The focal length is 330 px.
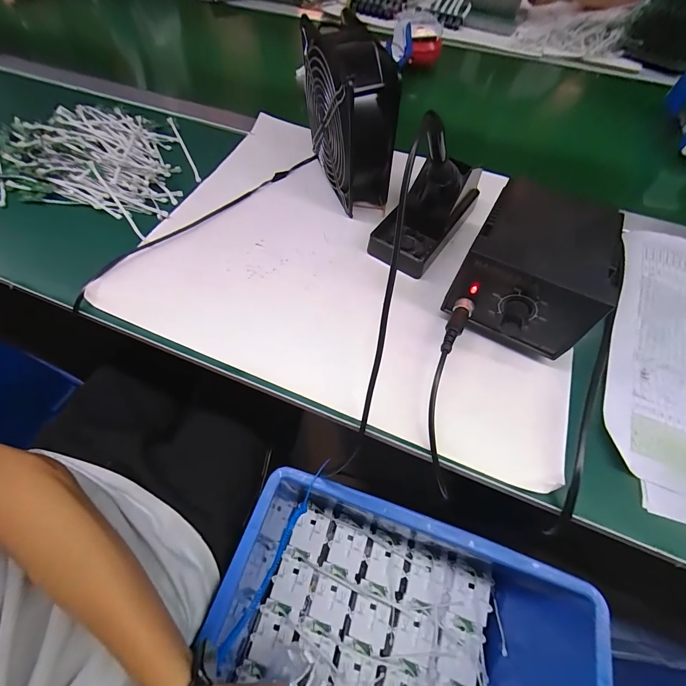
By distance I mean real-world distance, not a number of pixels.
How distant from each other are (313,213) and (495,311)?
24.7 centimetres

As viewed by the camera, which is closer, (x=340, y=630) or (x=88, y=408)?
(x=88, y=408)

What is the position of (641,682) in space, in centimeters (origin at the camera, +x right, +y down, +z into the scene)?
(53.9, 61.4, 59.3)

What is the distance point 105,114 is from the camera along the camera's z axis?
0.473 meters

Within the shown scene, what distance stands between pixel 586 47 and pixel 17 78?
1.000m

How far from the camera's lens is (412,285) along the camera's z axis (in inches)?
14.24

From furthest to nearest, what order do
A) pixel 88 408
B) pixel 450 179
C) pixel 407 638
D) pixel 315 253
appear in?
pixel 407 638, pixel 88 408, pixel 315 253, pixel 450 179

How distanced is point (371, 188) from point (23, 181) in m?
0.442

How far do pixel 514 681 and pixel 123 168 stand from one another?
0.923 m

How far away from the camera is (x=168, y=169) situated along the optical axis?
0.437m

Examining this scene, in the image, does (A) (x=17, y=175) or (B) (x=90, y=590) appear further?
(A) (x=17, y=175)

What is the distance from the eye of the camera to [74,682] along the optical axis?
0.264m

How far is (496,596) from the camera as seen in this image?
0.552 metres

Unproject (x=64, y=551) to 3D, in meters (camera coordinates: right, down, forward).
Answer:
(-0.218, 0.163, 0.257)

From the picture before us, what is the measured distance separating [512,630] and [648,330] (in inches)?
20.29

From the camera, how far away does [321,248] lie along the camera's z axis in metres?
0.388

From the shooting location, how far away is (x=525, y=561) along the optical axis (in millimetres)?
377

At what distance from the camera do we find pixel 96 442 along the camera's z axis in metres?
0.427

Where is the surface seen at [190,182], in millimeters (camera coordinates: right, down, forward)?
(-207, -218, 447)

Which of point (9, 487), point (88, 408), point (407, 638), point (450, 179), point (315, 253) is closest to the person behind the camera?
point (9, 487)

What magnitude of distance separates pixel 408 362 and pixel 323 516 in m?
0.424

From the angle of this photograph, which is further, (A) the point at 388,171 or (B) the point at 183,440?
(B) the point at 183,440

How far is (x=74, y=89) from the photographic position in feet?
1.764
